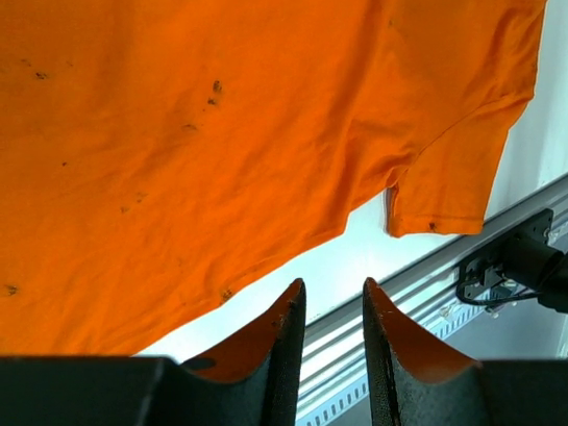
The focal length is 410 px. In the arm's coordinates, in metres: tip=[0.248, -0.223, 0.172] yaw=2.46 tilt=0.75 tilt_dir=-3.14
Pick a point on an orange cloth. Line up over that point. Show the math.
Orange cloth: at (198, 131)
Spot straight below the gripper: (192, 181)
Gap right in the picture ≈ 0.009 m
Gap up in the picture ≈ 0.032 m
Picture right, in the arm's axes = (cos(yaw), sin(yaw)) = (cos(2.46), sin(2.46)) = (-0.777, 0.630)
Picture up, in the arm's axes = (-sin(yaw), cos(yaw)) = (-0.630, -0.777)
Move = gap right × picture right + gap up × picture up = 0.009 × (-0.777, 0.630) + 0.032 × (-0.630, -0.777) = (-0.027, -0.019) m
New position = tip + move = (0.248, -0.223) + (-0.027, -0.019) = (0.221, -0.242) m
Length of the move = √((-0.027)² + (-0.019)²) = 0.033 m
Lined up already (within 0.02 m)? 0.033 ≥ 0.02, so no
